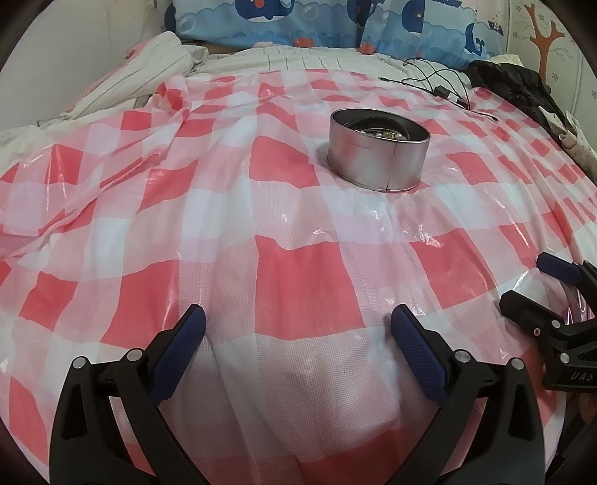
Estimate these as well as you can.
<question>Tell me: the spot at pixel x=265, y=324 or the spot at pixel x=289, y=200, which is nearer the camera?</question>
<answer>spot at pixel x=265, y=324</answer>
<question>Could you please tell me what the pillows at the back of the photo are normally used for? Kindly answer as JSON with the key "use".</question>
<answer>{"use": "resting the head on while lying down or sleeping"}</answer>
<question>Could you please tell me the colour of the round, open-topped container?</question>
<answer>The round, open-topped container is silver.</answer>
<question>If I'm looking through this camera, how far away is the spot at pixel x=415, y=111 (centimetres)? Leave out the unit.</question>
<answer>32</answer>
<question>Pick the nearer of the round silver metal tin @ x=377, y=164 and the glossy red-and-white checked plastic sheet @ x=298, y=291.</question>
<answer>glossy red-and-white checked plastic sheet</answer>
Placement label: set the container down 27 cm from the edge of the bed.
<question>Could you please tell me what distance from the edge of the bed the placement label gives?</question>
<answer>The placement label gives a distance of 27 cm.</answer>
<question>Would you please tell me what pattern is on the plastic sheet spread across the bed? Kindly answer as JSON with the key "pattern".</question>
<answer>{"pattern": "checked"}</answer>
